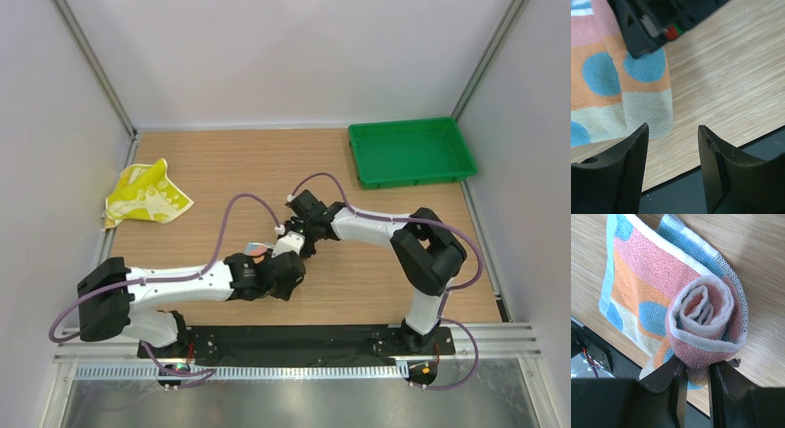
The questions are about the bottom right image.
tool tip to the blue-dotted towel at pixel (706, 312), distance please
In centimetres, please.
3.5 centimetres
